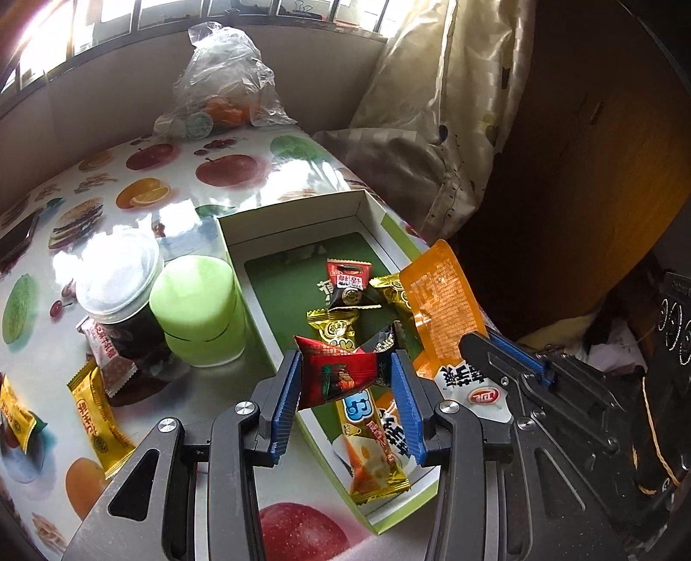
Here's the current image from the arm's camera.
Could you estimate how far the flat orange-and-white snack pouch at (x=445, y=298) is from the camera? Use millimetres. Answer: Maybe 162 millimetres.
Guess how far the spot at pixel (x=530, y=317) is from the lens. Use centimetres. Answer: 75.0 centimetres or so.
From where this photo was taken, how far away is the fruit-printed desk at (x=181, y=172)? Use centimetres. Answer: Close to 27.6 centimetres.
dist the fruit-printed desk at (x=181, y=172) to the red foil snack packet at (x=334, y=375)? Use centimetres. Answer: Straight line: 32.5 centimetres.
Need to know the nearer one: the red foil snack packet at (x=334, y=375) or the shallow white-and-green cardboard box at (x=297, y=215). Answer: The red foil snack packet is in front.
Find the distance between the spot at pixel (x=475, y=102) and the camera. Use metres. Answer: 0.419 metres, roughly.
